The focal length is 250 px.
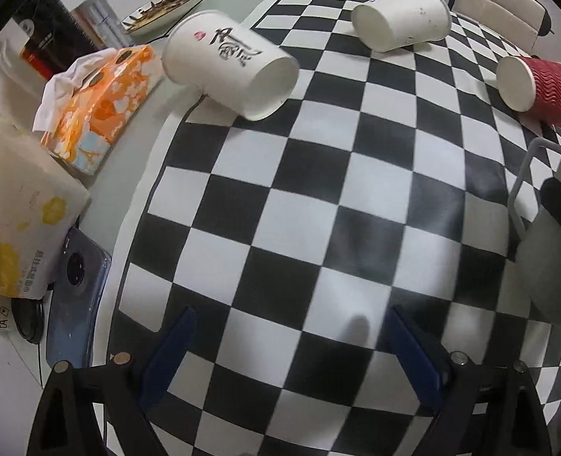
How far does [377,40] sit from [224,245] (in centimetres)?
22.4

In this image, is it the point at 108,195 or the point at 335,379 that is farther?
the point at 108,195

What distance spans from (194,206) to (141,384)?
12.2 cm

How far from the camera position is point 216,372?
0.430 feet

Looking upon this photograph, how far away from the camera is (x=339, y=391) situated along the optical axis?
11.9cm

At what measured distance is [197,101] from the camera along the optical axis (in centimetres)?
18.5

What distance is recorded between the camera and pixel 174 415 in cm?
12.5

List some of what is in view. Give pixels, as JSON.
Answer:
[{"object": "plate", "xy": [163, 8]}, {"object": "phone", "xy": [75, 297]}]

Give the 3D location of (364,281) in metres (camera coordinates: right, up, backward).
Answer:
(0.049, -0.031, -0.134)

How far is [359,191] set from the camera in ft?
0.486

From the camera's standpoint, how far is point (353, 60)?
0.180 meters

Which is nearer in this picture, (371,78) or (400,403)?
(400,403)

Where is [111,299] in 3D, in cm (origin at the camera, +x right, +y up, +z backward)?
(-13.3, -5.4, -15.3)

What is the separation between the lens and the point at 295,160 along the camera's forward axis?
15.9cm

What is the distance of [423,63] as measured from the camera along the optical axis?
17.3 centimetres

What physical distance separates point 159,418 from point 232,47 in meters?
0.262

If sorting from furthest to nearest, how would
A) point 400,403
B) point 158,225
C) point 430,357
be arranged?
point 158,225
point 400,403
point 430,357

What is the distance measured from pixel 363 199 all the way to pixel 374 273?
4.6cm
